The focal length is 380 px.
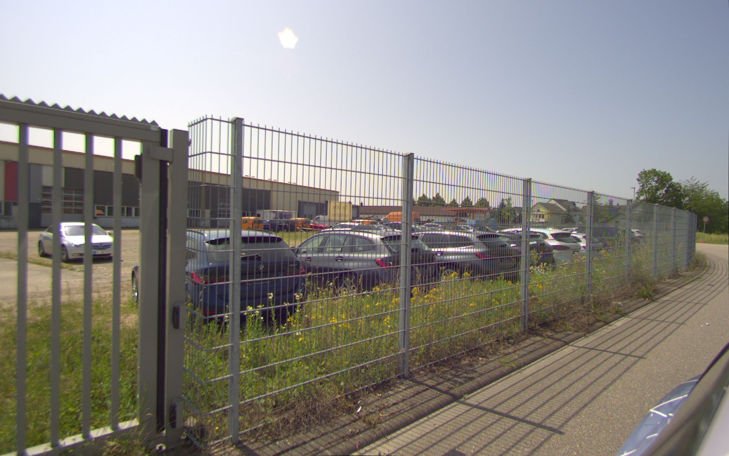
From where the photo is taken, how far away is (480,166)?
446 cm

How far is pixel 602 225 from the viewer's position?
23.5 ft

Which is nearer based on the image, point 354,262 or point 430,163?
point 430,163

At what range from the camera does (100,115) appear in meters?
2.22

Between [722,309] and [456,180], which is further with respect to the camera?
[722,309]

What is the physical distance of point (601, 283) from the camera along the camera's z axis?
744cm

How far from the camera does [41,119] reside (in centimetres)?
205

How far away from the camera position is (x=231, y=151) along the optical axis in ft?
7.76

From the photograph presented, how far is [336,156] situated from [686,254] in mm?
14932

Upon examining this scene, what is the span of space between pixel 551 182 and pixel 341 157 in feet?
13.1

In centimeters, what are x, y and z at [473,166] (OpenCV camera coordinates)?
(128, -62, 424)

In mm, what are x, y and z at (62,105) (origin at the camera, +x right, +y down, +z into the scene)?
(-1674, -642, 2123)

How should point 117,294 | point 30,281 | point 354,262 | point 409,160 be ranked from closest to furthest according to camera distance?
point 30,281 < point 409,160 < point 354,262 < point 117,294

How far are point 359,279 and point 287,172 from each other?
421 centimetres

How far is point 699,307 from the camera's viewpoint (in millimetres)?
7129

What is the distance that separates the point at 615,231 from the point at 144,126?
849 cm

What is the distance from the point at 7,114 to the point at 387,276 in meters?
5.26

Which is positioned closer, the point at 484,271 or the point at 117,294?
the point at 484,271

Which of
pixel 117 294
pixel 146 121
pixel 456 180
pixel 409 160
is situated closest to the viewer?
pixel 146 121

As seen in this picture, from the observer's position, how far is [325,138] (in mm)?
2874

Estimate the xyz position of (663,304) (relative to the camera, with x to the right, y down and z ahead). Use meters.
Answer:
(5.97, 1.53, 7.41)

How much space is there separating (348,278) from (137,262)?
16.0 ft

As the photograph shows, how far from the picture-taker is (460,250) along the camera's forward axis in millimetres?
4206
